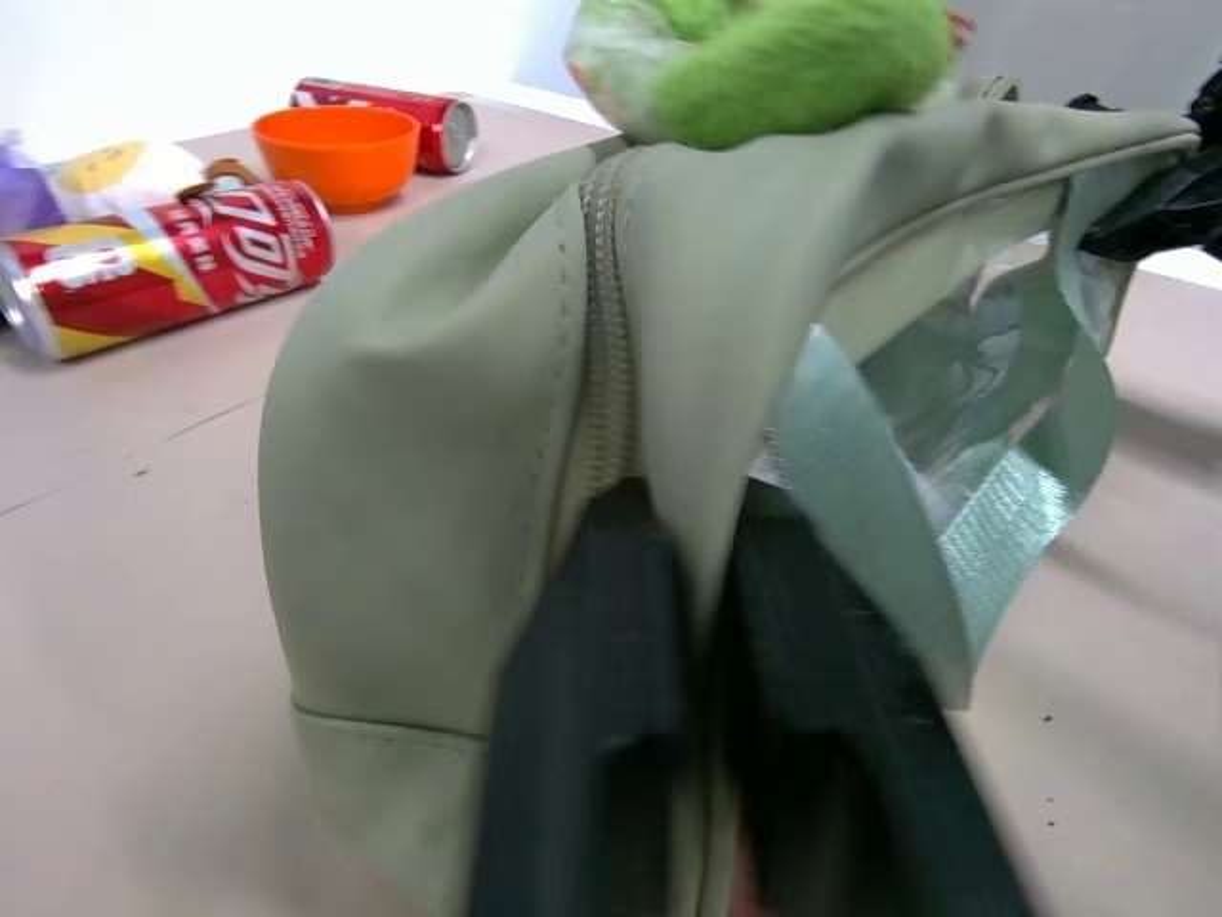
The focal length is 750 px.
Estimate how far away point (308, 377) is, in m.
0.103
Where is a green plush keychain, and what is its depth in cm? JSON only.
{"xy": [715, 75], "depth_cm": 11.1}
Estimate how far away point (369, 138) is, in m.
0.540
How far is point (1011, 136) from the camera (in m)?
0.136
